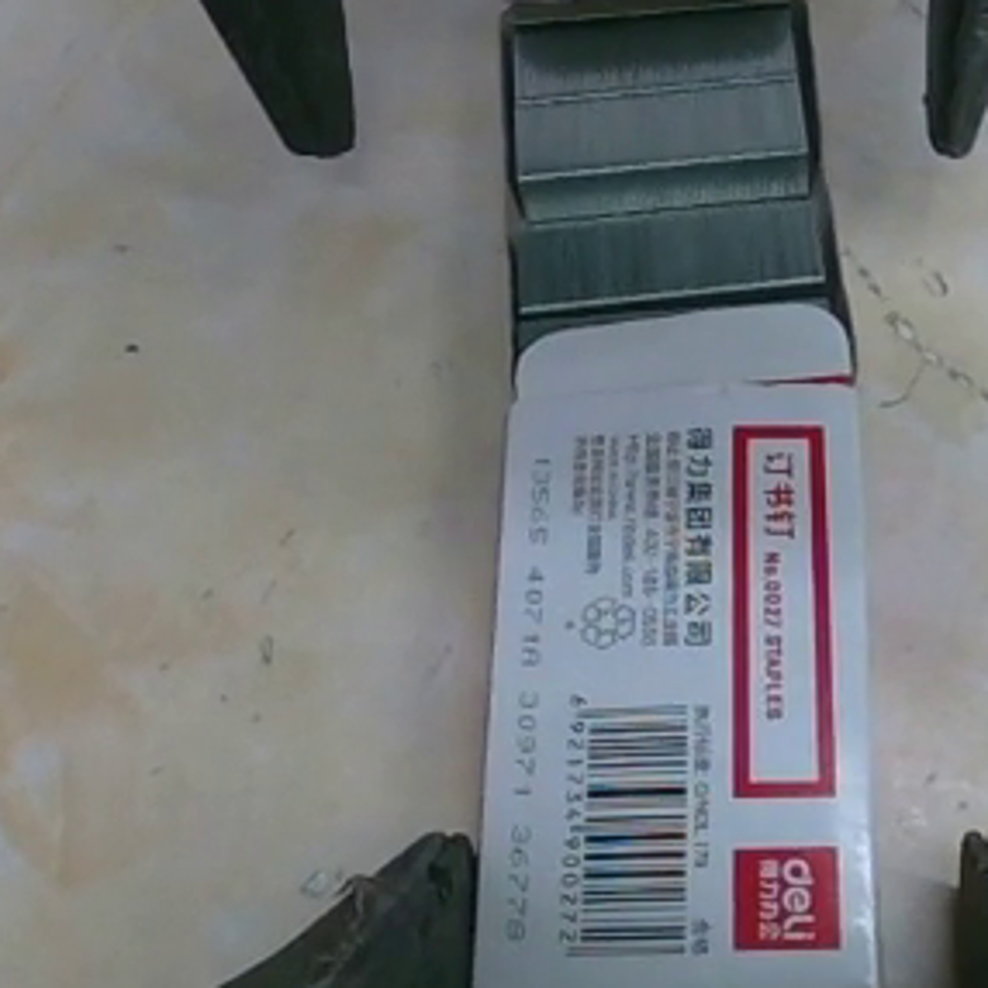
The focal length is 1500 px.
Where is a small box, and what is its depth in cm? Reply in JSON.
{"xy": [682, 620], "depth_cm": 15.4}
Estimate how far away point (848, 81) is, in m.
0.199
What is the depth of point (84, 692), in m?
0.167
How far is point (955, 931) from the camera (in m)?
0.148
